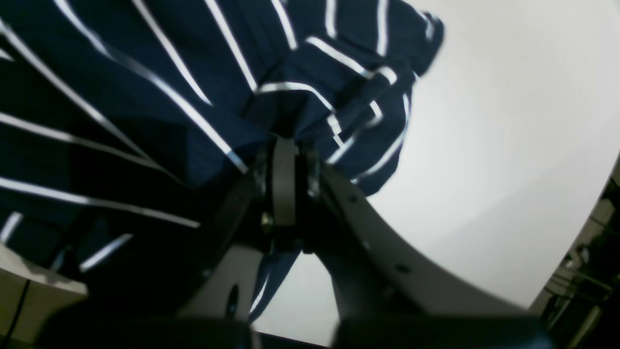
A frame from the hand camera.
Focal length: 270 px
what is distance of the point at column 243, row 43 to the camera -> 5.1 in
Give me the range from the camera to the point at column 165, row 150. -> 4.8 in
Check which of the point at column 269, row 55 and the point at column 596, row 13 is farther from the camera. -> The point at column 596, row 13
How far into the scene is the point at column 389, row 28, counting from the camera? -> 5.8 in
If I'm looking through this camera, how far away is the point at column 403, row 34? -> 5.9 in
What's the camera's distance to the point at column 594, row 166? -> 11.2 in
Can you measure the point at column 594, row 166 to the point at column 165, row 150? -> 16.1 in
